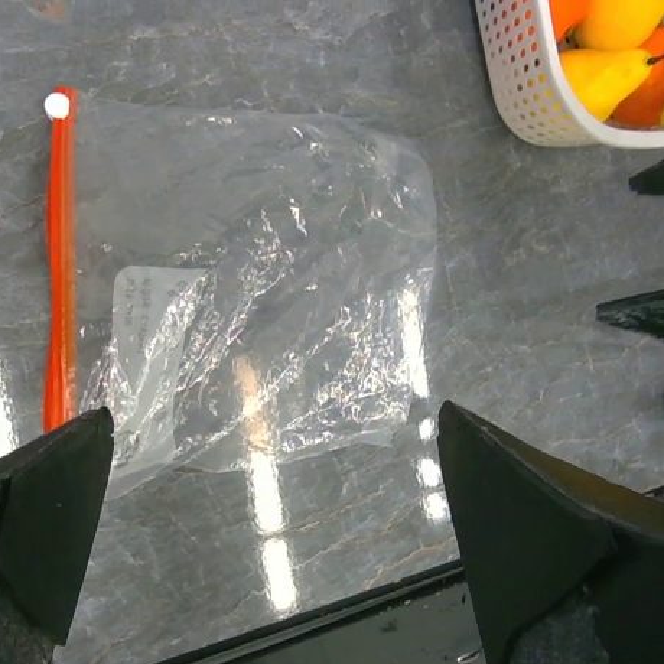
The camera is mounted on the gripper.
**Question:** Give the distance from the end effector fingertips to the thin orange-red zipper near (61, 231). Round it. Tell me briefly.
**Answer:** Something like 26 cm.

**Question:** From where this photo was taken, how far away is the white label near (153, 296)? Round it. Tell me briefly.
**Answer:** Depth: 38 cm.

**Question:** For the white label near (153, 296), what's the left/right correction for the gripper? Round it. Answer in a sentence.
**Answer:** It's 8 cm to the left.

